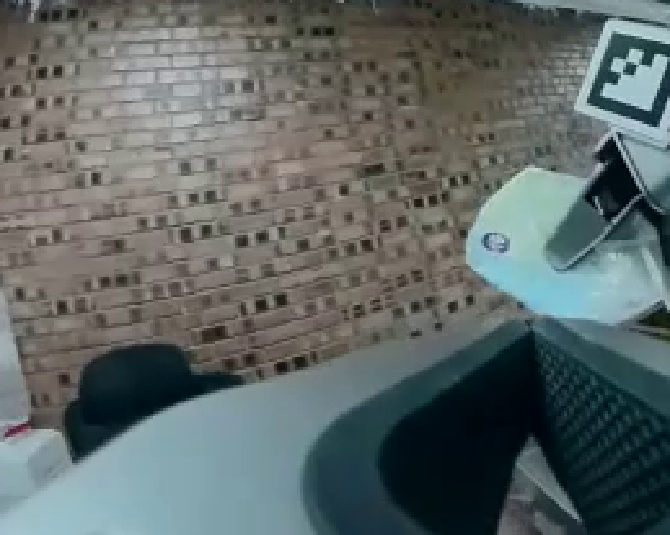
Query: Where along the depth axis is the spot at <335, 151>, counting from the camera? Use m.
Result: 2.5
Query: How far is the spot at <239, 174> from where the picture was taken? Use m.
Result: 2.4
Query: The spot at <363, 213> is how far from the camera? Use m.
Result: 2.6
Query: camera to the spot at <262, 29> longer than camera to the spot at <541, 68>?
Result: No
